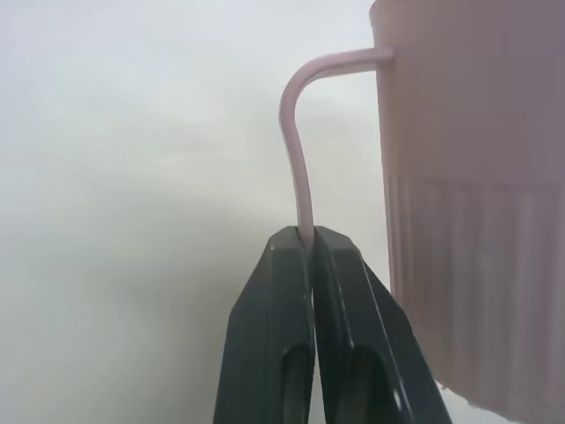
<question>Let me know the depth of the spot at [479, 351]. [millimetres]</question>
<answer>81 millimetres.</answer>
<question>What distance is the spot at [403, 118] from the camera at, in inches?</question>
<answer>3.3 inches.</answer>
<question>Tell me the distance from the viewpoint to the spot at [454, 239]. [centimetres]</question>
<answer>7.9 centimetres.</answer>
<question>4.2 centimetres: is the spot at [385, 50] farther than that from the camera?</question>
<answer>Yes.</answer>
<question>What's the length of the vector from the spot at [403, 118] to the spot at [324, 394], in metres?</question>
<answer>0.065 metres.</answer>
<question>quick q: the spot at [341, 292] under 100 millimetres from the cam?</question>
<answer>Yes.</answer>
